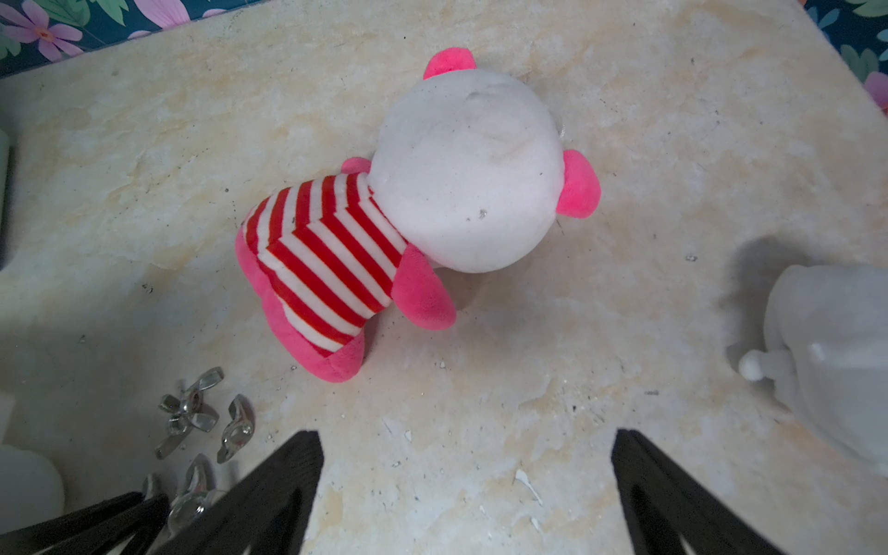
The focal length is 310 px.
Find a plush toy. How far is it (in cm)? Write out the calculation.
Position in the image: (470, 181)
Opposite edges: (271, 327), (546, 108)
Span in pixels = √((546 - 271)² + (327 - 108)²) = 352 px
Actual span ≈ 17.3 cm
Distance = focal length × actual span / span in pixels = 310 × 17.3 / 352 = 15.2 cm
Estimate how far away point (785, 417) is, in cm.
17.4
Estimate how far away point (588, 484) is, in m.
0.174
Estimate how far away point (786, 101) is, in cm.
22.9
